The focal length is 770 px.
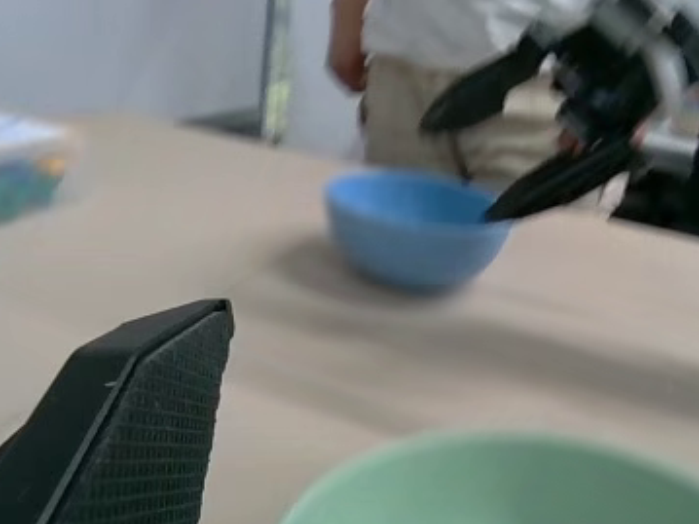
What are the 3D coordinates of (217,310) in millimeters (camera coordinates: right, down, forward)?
(-17, 6, 103)

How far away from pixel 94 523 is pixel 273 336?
1.248 ft

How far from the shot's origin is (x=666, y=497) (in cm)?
23.8

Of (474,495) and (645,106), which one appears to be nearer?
(474,495)

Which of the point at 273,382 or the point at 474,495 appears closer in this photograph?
the point at 474,495

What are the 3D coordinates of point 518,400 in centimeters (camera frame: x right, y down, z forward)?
(8.8, 7.2, 39.3)

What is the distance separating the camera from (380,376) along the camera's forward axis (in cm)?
40.9

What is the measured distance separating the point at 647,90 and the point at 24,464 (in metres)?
0.349

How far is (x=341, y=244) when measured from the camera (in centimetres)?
52.4

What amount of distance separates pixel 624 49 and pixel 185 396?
0.328 metres

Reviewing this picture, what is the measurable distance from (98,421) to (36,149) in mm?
579

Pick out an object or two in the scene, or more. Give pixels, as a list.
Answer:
- blue bowl (407, 226)

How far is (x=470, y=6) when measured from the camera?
0.945 m

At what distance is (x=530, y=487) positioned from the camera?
0.256 m

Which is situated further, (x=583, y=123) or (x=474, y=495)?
(x=583, y=123)

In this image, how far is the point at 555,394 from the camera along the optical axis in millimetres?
402

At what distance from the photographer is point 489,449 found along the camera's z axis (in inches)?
10.06

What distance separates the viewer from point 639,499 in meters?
0.243
